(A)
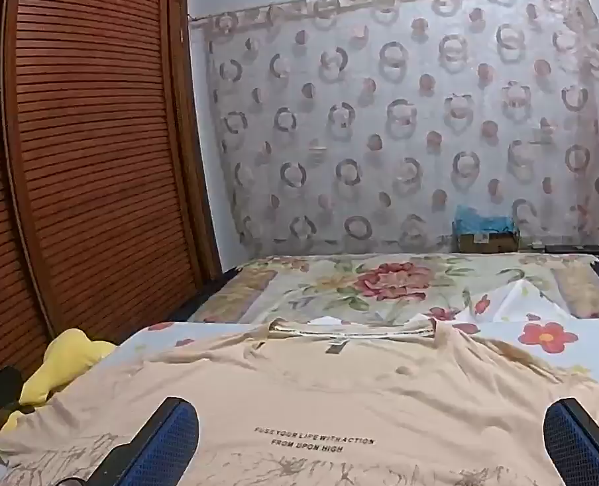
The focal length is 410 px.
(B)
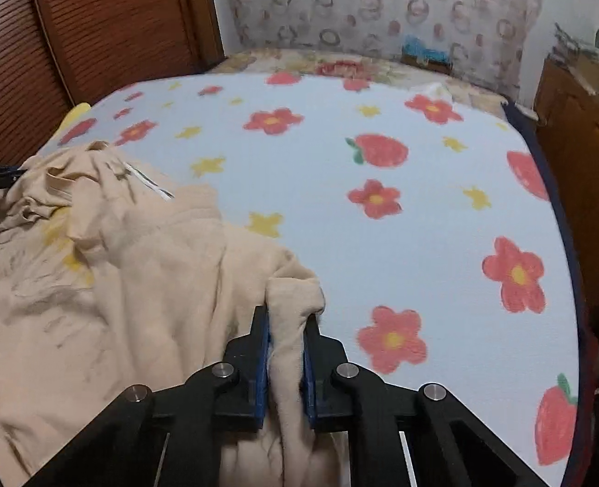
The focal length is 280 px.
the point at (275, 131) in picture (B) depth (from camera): 0.25 meters
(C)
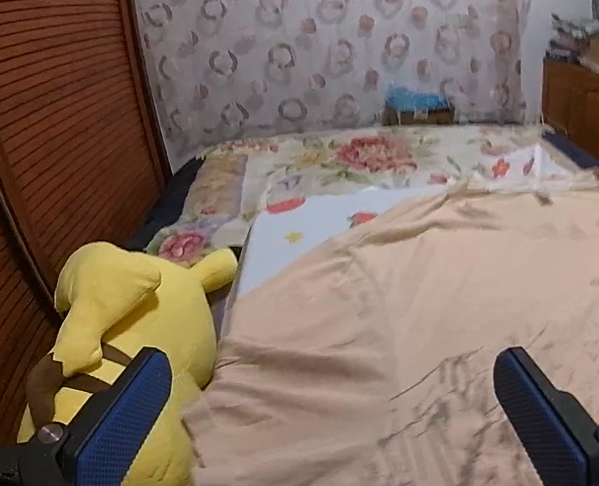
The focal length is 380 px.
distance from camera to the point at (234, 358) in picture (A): 0.44 meters
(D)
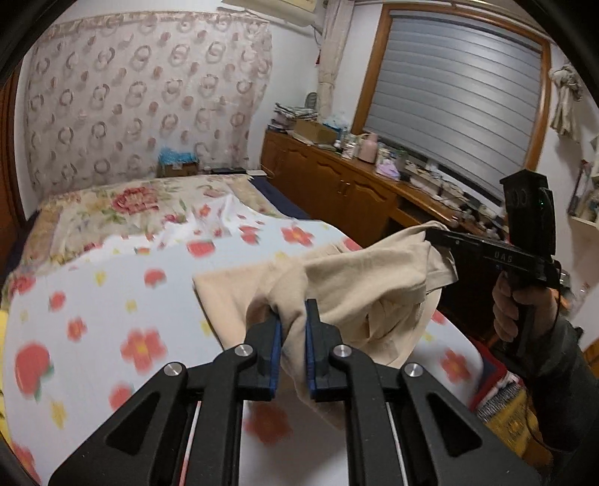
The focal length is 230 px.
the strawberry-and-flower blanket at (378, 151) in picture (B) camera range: 0.23 meters
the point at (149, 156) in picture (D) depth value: 1.50 meters
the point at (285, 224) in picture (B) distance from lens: 0.18 meters
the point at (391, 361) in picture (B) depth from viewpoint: 0.12 meters
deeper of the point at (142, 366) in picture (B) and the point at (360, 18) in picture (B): the point at (360, 18) in picture (B)
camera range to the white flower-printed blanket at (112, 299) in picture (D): 0.22 meters
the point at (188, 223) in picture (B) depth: 0.15 meters
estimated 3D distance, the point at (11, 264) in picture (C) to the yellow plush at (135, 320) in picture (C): 0.35 meters
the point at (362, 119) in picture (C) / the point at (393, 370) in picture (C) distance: 1.99 meters
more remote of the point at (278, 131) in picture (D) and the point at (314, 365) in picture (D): the point at (278, 131) in picture (D)
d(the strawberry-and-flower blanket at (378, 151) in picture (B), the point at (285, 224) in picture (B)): 0.11 meters
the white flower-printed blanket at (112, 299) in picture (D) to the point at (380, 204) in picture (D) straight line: 1.35 meters
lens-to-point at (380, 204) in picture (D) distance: 1.29 meters
